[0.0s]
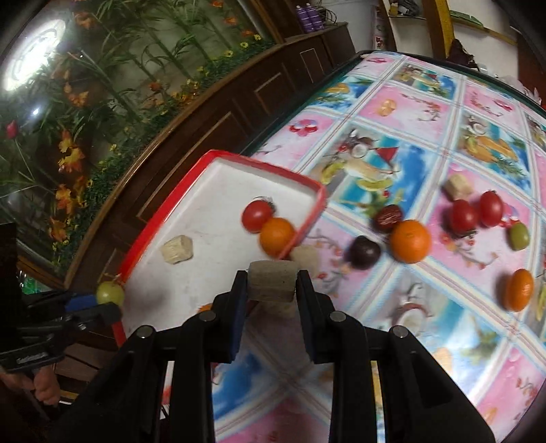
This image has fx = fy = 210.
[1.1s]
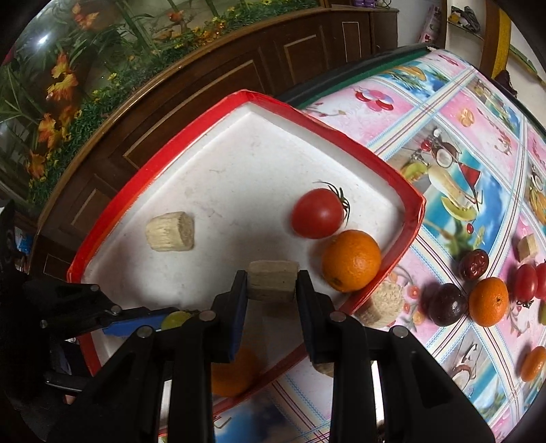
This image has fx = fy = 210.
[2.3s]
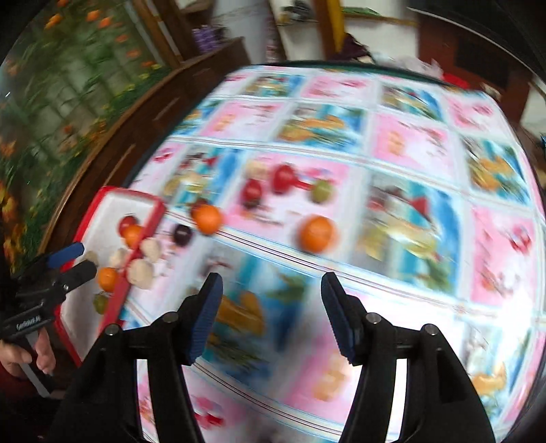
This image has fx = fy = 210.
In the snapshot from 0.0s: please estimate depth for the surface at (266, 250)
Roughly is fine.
around 18 cm
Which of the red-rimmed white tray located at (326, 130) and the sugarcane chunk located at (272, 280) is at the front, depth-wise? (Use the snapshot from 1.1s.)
the sugarcane chunk
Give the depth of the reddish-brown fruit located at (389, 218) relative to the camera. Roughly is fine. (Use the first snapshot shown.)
around 15 cm
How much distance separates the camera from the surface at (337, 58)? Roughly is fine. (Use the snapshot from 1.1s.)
around 90 cm
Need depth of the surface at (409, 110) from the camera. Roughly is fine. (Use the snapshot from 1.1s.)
around 16 cm
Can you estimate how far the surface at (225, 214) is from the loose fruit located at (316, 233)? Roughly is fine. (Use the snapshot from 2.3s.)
around 12 cm
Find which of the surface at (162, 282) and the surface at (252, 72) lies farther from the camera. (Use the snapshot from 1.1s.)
the surface at (252, 72)
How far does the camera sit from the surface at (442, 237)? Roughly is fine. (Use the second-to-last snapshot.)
around 12 cm
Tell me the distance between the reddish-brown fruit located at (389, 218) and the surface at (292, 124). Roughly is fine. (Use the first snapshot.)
around 21 cm
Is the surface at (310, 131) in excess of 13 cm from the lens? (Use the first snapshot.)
yes
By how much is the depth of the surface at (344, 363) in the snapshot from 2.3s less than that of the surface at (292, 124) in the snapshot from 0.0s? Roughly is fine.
15 cm
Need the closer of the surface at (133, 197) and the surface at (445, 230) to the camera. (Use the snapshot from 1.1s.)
the surface at (445, 230)
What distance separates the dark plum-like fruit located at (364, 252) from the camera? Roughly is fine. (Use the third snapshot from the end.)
around 15 cm
